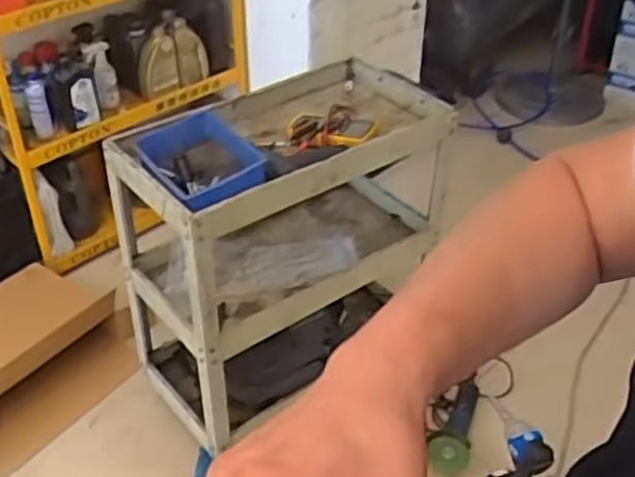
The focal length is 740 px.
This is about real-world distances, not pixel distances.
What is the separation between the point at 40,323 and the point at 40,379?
258 millimetres

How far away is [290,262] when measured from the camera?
5.816 feet

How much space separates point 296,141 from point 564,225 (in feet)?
3.836

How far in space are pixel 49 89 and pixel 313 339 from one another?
3.486ft

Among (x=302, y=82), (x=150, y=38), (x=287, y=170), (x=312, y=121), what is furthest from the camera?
(x=150, y=38)

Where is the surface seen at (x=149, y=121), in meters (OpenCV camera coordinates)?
(-0.534, -0.372, 2.338)

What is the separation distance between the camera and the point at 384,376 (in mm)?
326

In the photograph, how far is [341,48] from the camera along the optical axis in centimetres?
253.1

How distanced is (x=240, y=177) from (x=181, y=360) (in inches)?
29.04

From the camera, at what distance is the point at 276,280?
1709 millimetres

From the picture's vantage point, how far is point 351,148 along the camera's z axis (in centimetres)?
146.6

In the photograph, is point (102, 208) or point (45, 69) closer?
point (45, 69)

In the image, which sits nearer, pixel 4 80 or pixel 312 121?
pixel 312 121

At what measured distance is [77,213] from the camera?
2359 millimetres

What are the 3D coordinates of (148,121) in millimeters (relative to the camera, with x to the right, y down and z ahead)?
(-537, -372, 2338)

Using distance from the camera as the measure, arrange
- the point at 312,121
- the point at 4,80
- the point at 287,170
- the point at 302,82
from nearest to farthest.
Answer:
the point at 287,170 < the point at 312,121 < the point at 302,82 < the point at 4,80

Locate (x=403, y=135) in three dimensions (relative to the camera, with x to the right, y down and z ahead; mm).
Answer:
(176, -213, 1541)

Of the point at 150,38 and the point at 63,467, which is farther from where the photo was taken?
the point at 150,38

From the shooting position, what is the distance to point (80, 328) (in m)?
1.992

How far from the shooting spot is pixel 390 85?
1794 mm

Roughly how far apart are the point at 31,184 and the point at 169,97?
1.705 ft

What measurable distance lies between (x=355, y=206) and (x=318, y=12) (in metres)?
0.759

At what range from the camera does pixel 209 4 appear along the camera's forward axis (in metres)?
2.420
